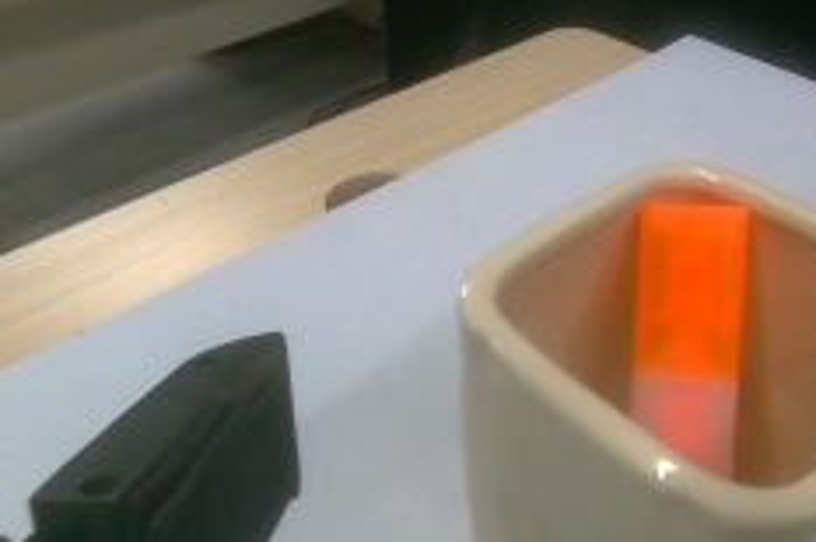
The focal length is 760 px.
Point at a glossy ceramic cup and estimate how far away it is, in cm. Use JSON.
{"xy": [688, 484], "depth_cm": 11.6}
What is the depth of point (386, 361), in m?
0.28
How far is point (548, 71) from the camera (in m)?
0.51
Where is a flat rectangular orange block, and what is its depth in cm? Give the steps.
Pixel: (688, 326)
Edges: (632, 329), (740, 338)
Span in pixels = √((740 - 632)² + (338 - 329)²) = 108 px
Real span ≈ 2.5 cm
Depth = focal length · real span / span in pixels = 760 · 2.5 / 108 = 17.6 cm
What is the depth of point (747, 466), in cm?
21.4
